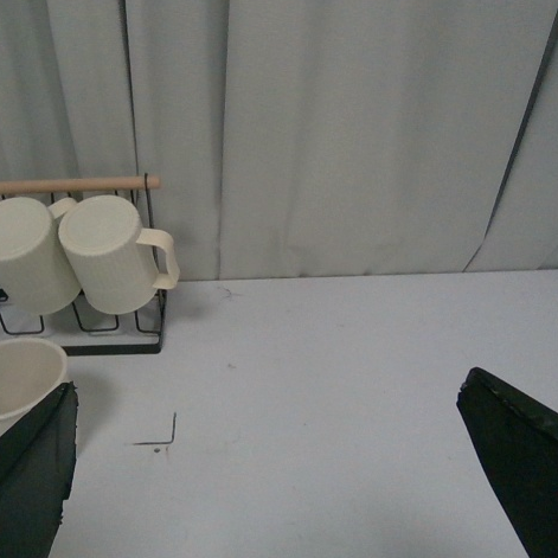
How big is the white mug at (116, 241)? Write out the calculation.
True span ≈ 11.4 cm
Opposite edges: (96, 197), (145, 302)
Apparent span = √((145 − 96)² + (302 − 197)²) = 116 px
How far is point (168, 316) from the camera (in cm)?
57.4
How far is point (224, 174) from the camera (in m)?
0.538
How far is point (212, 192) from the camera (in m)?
0.556
